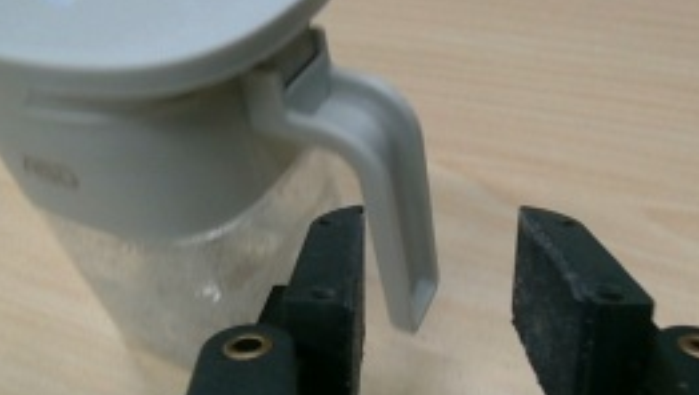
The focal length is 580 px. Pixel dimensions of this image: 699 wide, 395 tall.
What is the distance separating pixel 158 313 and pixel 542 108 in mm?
195

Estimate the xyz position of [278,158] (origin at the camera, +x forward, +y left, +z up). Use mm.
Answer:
(149, 17, 10)

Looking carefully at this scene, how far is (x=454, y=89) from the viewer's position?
29.3cm

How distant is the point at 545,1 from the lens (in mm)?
353

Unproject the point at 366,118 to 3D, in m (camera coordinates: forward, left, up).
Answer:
(0.139, -0.004, 0.019)

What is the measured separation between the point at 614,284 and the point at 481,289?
0.421 feet

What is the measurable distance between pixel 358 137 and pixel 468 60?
19.7 cm

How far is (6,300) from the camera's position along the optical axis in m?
0.22

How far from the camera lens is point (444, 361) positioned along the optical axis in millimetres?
181

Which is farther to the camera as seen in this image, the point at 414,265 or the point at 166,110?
the point at 414,265

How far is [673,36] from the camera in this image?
1.015 ft

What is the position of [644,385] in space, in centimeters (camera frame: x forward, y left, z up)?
(6.9, -3.7, -2.4)

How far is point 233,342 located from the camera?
0.228ft

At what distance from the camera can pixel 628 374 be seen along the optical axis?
0.07m

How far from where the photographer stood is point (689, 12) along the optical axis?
1.073 feet

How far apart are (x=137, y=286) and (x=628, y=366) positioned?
0.13 metres

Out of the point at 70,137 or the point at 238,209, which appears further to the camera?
the point at 238,209

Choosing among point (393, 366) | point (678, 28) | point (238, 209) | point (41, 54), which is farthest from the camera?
point (678, 28)

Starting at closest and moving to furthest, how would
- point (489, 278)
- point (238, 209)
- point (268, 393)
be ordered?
1. point (268, 393)
2. point (238, 209)
3. point (489, 278)

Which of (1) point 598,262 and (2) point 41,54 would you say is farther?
(2) point 41,54

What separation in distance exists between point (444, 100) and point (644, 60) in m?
0.11

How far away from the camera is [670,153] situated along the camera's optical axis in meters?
0.24
